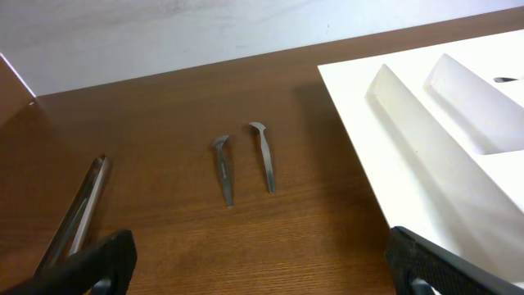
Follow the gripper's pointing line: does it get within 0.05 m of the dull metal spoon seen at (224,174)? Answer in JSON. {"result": false}
